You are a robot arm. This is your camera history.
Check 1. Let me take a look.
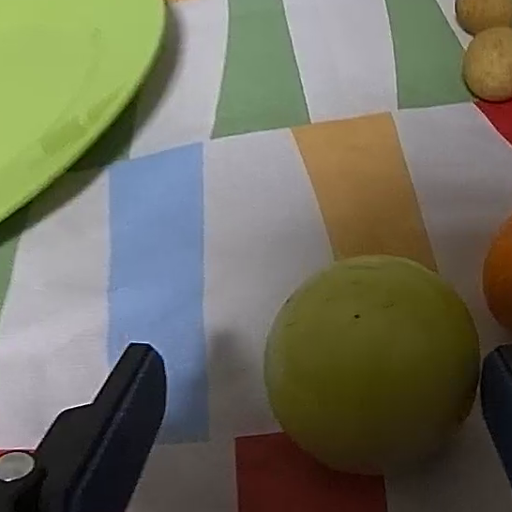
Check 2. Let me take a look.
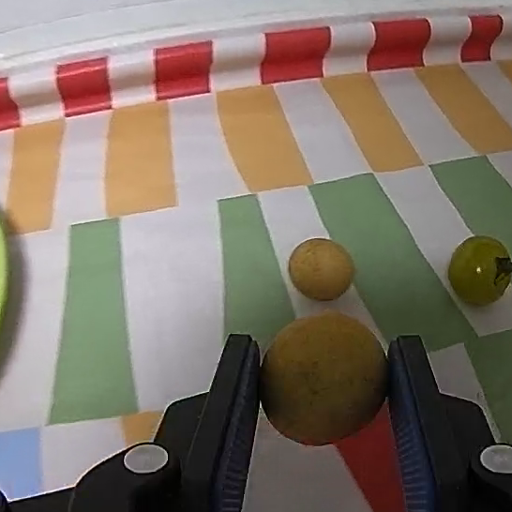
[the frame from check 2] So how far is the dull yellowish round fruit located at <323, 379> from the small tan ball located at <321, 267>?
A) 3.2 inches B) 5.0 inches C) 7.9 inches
B
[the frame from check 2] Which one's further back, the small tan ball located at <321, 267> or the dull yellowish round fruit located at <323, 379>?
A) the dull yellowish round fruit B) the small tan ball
B
